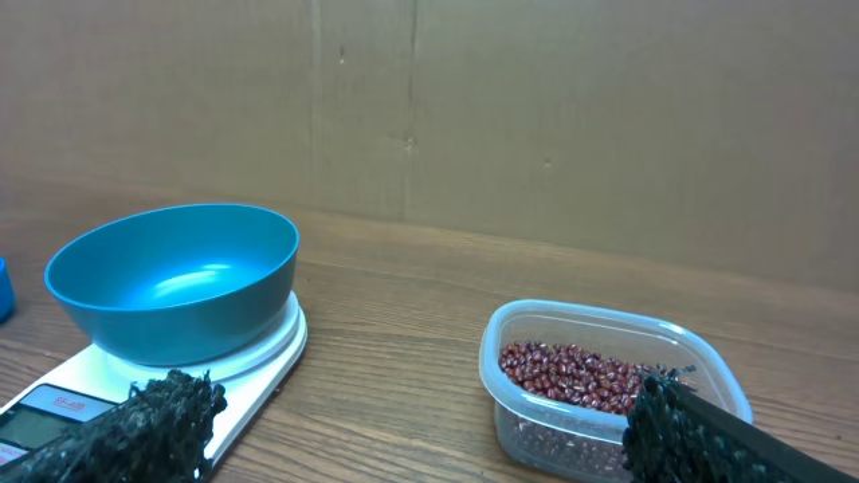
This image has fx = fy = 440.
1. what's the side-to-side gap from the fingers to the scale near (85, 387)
Left 9.4 in
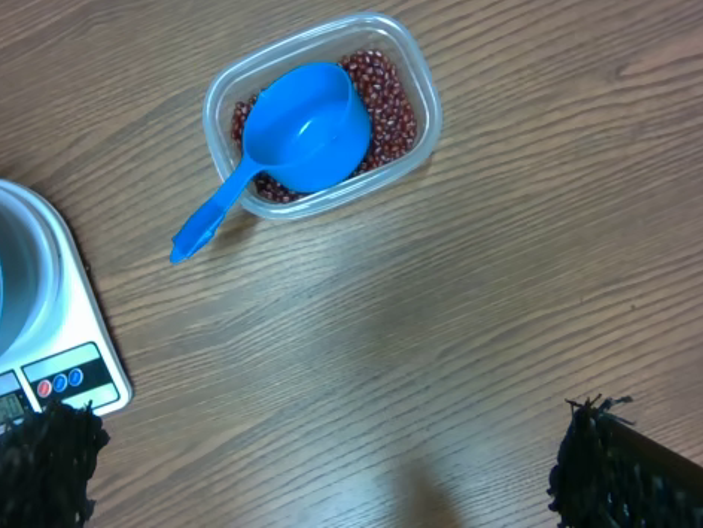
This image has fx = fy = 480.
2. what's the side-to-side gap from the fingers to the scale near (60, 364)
Left 9.0 in
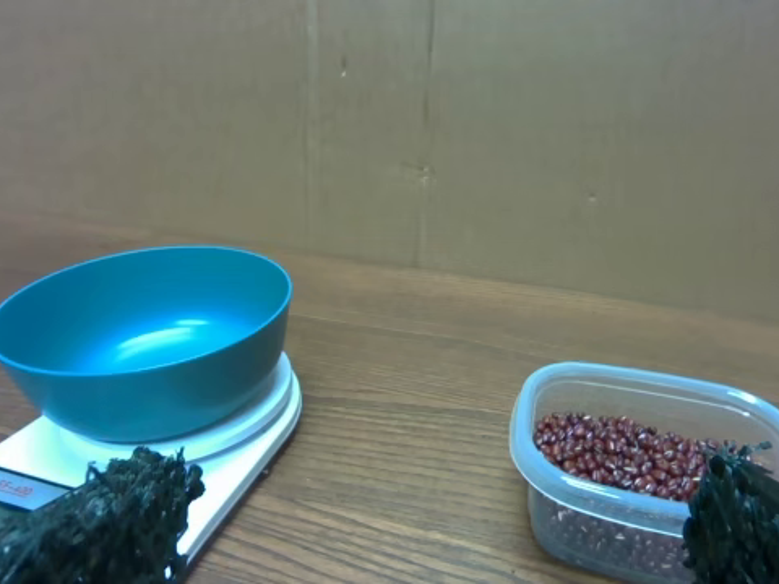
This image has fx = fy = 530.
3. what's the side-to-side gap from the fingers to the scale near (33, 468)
Left 9.4 in
